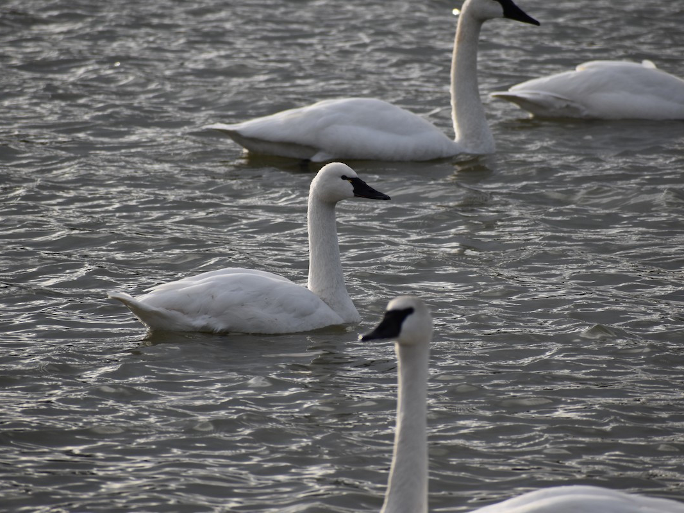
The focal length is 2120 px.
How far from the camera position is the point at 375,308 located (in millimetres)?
15195

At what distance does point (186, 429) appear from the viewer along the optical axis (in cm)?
1134

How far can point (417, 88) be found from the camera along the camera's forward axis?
27.7m

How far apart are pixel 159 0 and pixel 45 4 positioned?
2.34m

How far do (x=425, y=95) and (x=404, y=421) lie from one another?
1903cm

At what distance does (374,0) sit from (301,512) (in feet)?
93.9

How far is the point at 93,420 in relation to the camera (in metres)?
11.5

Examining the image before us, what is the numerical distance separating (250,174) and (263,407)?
9843mm

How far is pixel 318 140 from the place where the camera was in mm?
21594

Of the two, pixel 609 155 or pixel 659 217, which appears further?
pixel 609 155

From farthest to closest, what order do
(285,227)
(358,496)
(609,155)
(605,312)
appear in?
(609,155) > (285,227) > (605,312) > (358,496)

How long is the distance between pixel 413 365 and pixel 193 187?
40.0 feet

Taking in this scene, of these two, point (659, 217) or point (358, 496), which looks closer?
point (358, 496)

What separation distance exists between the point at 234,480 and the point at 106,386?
221 cm

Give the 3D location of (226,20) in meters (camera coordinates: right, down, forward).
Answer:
(-1.87, -3.82, 34.37)

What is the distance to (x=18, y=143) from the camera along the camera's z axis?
22.5m

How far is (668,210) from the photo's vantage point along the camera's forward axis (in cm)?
1931

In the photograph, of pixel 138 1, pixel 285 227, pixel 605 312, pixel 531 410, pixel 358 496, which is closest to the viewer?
pixel 358 496

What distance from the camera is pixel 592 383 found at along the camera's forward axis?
1258cm

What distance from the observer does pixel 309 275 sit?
48.6ft

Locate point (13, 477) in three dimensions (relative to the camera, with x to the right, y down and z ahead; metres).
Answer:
(-1.59, 1.07, 10.25)

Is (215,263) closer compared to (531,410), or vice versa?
(531,410)

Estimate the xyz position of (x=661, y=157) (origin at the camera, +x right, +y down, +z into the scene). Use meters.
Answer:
(3.40, -1.05, 22.58)
